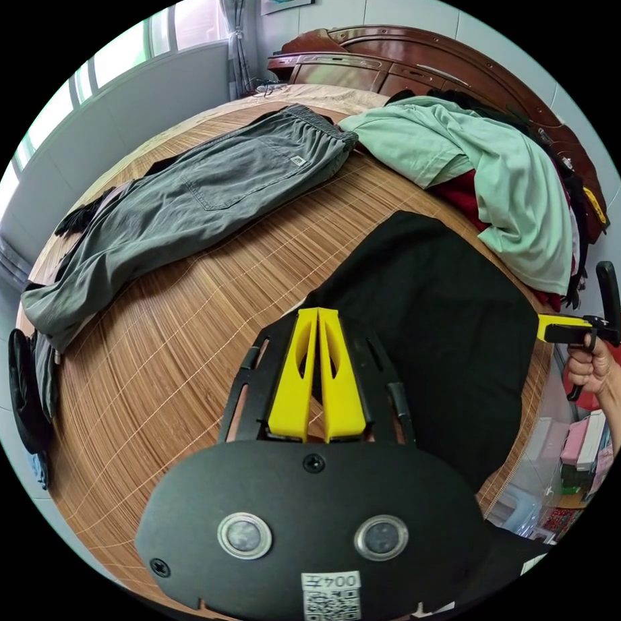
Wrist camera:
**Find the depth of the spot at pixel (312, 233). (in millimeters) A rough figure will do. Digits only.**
255

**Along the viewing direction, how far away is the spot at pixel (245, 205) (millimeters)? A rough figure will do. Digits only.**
247

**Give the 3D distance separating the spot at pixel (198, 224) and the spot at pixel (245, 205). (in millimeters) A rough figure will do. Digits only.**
74

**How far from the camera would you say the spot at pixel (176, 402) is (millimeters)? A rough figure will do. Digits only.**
169

